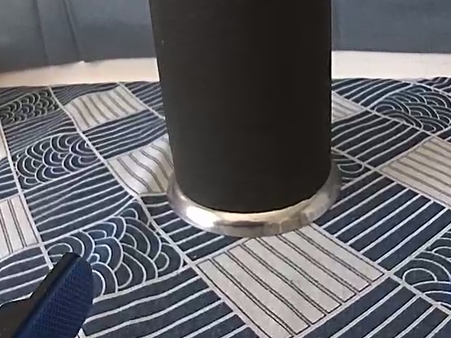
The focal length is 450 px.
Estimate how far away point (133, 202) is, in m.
0.283
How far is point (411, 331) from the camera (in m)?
0.185
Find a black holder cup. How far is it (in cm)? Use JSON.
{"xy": [241, 22], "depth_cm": 21.0}
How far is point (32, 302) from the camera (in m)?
0.084
